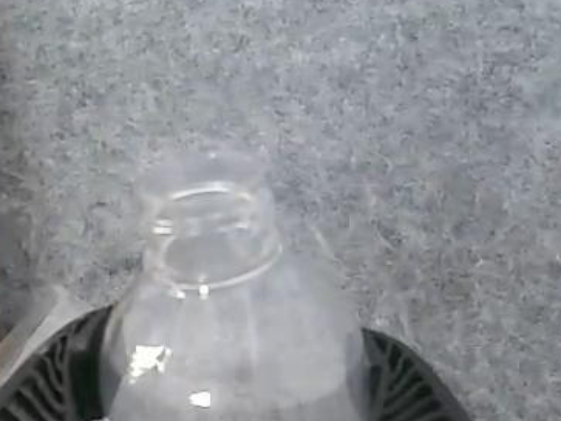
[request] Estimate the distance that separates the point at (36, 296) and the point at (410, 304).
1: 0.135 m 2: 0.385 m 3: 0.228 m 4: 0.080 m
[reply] 1
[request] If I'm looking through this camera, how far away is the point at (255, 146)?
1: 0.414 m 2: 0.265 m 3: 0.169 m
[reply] 2
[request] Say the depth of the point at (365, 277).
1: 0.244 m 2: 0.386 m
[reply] 1
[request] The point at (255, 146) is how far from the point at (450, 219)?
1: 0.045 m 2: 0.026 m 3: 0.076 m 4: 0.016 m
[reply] 3
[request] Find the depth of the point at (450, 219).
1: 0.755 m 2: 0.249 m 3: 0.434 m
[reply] 2
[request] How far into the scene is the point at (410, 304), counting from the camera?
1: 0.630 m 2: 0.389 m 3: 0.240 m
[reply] 3
